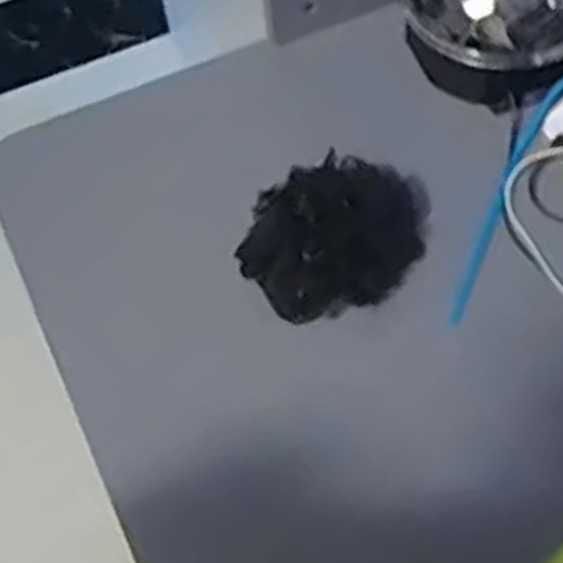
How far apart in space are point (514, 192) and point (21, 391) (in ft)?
3.638

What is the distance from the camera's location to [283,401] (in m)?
0.706

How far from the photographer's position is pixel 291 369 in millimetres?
716

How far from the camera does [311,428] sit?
2.287 feet

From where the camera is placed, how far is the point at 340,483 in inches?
26.58

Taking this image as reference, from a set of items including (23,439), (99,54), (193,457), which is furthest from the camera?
(99,54)

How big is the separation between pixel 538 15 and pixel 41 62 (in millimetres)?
1303

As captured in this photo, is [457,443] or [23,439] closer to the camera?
[457,443]

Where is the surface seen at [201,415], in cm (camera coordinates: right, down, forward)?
(-5.3, 9.1, 69.2)

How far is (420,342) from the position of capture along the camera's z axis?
2.368 ft

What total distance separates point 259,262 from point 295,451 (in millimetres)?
137

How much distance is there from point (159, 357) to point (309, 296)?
0.112 m

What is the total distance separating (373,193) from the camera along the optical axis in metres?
0.708

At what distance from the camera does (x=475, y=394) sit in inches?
27.42

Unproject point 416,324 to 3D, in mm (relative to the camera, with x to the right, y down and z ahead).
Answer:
(100, 32, 729)

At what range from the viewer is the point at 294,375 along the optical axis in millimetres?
714

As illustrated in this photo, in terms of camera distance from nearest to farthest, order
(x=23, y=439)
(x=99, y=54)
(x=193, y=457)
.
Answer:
(x=193, y=457) < (x=23, y=439) < (x=99, y=54)

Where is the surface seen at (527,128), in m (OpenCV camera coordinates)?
(0.200, -0.124, 0.789)

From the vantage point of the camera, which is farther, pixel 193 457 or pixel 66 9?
pixel 66 9

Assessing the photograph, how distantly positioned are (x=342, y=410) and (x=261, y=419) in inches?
2.27

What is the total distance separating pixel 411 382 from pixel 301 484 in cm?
10.7

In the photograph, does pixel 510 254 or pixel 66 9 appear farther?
pixel 66 9

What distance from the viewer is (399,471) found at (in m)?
0.678
